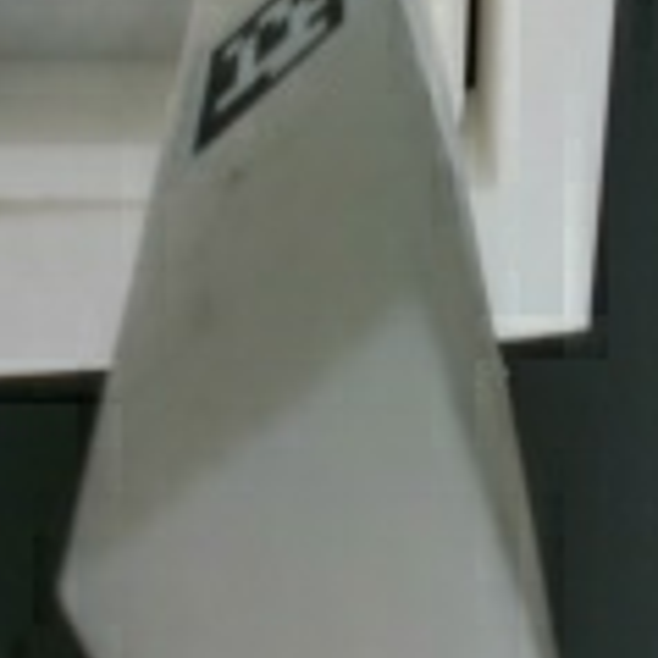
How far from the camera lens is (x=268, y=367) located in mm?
66

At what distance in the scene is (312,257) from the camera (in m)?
0.071

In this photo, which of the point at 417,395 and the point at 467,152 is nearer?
the point at 417,395

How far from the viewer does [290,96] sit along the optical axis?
92 mm

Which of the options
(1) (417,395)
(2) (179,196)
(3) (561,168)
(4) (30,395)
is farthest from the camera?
(4) (30,395)

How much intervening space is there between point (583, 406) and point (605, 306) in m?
0.017

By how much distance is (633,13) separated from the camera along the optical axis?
0.625ft

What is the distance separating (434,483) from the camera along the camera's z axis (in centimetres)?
6.4

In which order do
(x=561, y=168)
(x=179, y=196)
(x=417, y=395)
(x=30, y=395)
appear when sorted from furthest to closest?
1. (x=30, y=395)
2. (x=561, y=168)
3. (x=179, y=196)
4. (x=417, y=395)

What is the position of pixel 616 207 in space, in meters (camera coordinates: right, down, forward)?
(0.068, -0.016, 0.204)

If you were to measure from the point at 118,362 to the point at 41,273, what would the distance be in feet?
0.332

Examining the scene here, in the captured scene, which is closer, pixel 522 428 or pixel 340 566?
pixel 340 566

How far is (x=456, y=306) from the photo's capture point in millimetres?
72

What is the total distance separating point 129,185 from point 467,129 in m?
0.067

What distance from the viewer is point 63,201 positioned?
17.1 centimetres

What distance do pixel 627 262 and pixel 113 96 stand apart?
121mm

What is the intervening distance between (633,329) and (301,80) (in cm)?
14.5

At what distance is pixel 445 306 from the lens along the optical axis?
0.216 ft

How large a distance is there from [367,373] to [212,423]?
0.013 metres

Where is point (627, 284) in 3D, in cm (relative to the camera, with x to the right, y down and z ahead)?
(7.2, -0.6, 21.0)

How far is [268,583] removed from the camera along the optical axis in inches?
2.60

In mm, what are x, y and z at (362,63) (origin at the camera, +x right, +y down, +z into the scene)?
(3, -15, 86)

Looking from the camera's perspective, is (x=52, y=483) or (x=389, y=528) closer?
(x=389, y=528)
